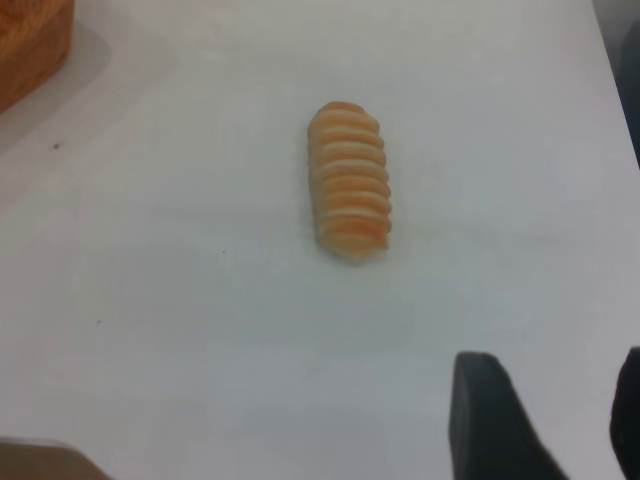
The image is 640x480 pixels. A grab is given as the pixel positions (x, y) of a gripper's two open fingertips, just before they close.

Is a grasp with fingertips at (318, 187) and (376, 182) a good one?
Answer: No

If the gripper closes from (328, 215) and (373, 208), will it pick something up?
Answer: No

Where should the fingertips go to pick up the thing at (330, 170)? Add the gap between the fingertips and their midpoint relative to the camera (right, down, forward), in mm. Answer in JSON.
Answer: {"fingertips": [[296, 185], [398, 183]], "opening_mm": 84, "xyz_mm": [27, -49, 496]}

